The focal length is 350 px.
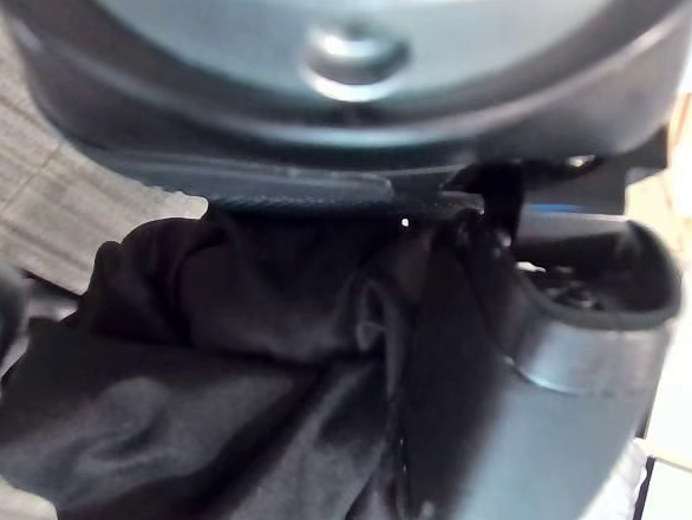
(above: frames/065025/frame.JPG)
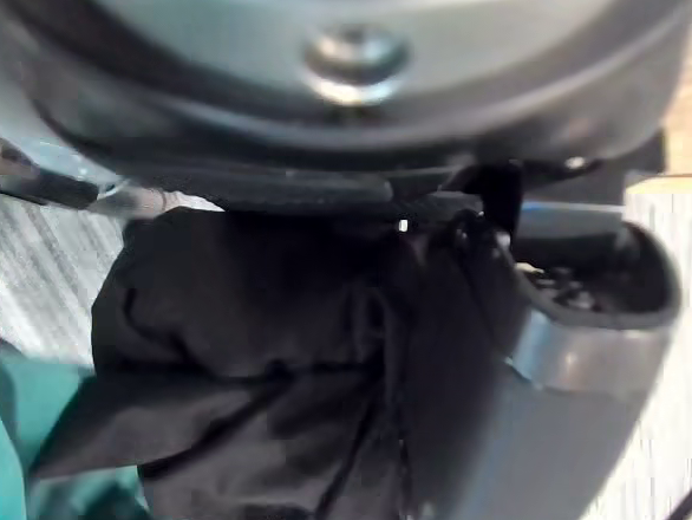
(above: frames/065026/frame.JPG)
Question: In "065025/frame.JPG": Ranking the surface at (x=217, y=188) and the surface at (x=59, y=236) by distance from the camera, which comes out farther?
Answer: The surface at (x=59, y=236)

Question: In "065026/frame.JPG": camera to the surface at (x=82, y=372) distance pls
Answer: 3.9 in

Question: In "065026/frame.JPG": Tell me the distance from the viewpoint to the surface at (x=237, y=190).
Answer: 2.5 in

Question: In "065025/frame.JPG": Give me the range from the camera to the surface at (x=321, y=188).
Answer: 2.6 in

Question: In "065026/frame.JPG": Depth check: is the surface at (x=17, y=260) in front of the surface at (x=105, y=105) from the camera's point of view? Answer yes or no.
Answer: No

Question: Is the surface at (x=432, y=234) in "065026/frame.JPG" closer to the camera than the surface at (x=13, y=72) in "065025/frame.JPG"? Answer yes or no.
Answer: Yes

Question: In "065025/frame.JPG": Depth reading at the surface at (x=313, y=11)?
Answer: 1.7 in

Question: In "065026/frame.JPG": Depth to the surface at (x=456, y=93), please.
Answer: 1.7 in

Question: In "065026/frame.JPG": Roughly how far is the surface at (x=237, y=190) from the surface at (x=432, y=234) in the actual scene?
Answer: 1.4 in

